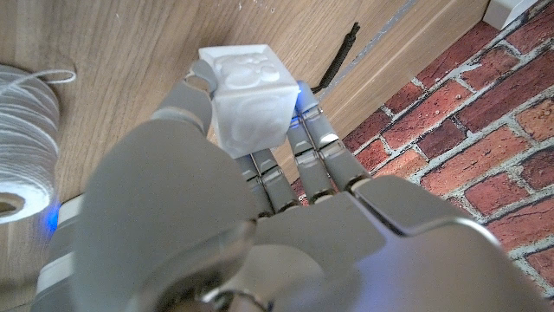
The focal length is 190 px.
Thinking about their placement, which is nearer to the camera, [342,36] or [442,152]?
[342,36]

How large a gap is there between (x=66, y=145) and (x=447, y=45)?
714 mm

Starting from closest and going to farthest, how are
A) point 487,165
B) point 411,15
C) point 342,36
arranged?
point 342,36 < point 411,15 < point 487,165

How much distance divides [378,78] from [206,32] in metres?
0.375

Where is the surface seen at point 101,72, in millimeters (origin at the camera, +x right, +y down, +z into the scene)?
(-154, -73, 175)

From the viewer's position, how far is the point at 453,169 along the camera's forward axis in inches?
17.87

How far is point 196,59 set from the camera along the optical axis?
204mm

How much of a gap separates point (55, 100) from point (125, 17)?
8.8 centimetres

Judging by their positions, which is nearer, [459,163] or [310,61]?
[310,61]

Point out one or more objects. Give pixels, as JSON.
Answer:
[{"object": "white cube", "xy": [251, 99]}]

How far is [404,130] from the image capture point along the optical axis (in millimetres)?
511

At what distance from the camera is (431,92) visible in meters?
0.482

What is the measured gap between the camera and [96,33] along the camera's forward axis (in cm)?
15.3

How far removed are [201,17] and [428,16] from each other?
1.262 feet

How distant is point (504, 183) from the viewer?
408mm

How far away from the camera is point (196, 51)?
0.199 metres

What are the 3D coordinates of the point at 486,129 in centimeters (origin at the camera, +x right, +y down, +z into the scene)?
(46.9, -6.3, 42.7)

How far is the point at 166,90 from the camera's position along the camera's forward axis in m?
0.216
